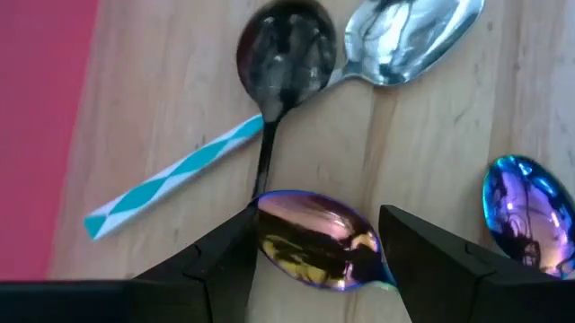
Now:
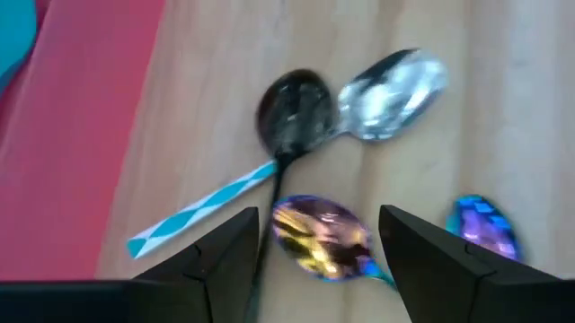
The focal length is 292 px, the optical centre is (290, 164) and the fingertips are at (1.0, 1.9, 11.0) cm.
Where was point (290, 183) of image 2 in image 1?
[282, 142]
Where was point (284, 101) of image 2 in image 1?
[269, 38]
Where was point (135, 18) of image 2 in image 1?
out of view
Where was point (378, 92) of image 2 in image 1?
[396, 16]
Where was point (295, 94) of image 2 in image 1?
[283, 28]
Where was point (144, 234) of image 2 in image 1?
[103, 210]
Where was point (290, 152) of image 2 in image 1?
[279, 106]
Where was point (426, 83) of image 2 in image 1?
[459, 1]
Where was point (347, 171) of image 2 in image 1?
[353, 126]
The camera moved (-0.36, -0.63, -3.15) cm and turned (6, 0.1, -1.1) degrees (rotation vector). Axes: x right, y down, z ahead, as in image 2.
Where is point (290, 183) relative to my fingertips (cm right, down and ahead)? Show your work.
Match in image 1: (282, 142)
Lens distortion: small
Without the rotation = (282, 142) rotated by (-6, -0.1, 1.1) degrees = (282, 172)
Shift in y = 172 - 183 = -11 px
Pixels from centre = 172 - 164 = 8 px
Depth = (focal length * move down - pixels from centre * move ahead) / shift = (292 * (-0.63) - 8 * (-3.15)) / (-11) = (-183.96 - (-25.2)) / (-11) = -158.76 / (-11) = 14.4 cm
Right of the camera = (x - centre x) * depth / focal length = (290 - 290) * 14.4 / 292 = 0.0 cm
Down from the camera = (y - centre y) * depth / focal length = (183 - 164) * 14.4 / 292 = 0.9 cm
From the fingertips = (right, down, depth) - fingertips = (0.0, 0.9, 14.4) - (1.0, 1.9, 11.0) = (-1.0, -1.0, 3.4) cm
Between the fingers? no
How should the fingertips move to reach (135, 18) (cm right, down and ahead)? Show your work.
Match in image 1: out of view, so can't triangulate
Depth by eye: about 17.9 cm
Right of the camera: about -9.6 cm
Down from the camera: about -9.1 cm
From the fingertips = (right, down, depth) - fingertips = (-9.6, -9.1, 17.9) - (1.0, 1.9, 11.0) = (-10.6, -11.0, 6.9) cm
Between the fingers? no
